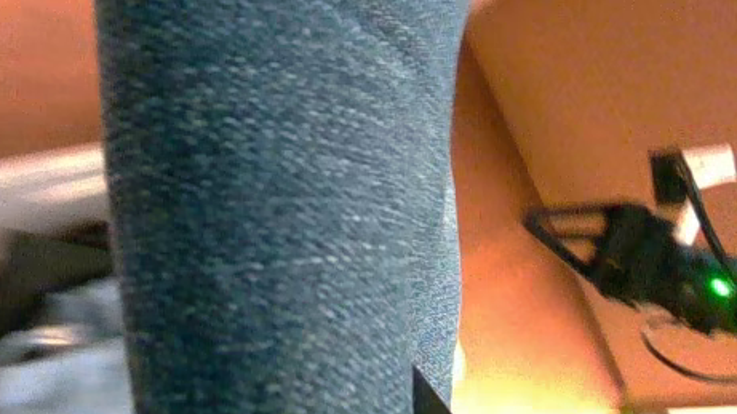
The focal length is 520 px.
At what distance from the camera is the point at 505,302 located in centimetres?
80.1

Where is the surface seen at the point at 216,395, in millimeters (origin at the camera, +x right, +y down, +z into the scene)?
(-19, 23, 62)

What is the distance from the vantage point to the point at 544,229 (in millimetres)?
430

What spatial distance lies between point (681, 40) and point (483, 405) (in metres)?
0.634

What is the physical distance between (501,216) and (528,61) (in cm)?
30.7

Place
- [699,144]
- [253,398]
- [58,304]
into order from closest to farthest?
[253,398] → [58,304] → [699,144]

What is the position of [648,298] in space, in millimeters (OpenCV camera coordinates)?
(203, 66, 390)

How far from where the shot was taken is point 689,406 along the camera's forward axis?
3.075 ft

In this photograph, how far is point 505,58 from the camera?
3.266 feet

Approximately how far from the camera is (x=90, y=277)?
34.3cm

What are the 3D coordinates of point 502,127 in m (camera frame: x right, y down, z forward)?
(0.250, -0.150, 0.995)

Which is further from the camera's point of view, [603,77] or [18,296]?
[603,77]

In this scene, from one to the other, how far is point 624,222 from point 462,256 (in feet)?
1.266

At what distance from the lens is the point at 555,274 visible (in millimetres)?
935

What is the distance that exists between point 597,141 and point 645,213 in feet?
1.978

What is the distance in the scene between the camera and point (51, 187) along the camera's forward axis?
0.304 meters

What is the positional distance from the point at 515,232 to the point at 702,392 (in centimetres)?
43.1

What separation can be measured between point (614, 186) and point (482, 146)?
24.7 centimetres

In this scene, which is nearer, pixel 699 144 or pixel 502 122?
pixel 699 144

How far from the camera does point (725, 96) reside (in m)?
0.821

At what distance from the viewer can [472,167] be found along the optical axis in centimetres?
87.0

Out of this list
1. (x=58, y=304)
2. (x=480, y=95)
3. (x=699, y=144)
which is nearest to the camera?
(x=58, y=304)

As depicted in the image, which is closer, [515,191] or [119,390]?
[119,390]
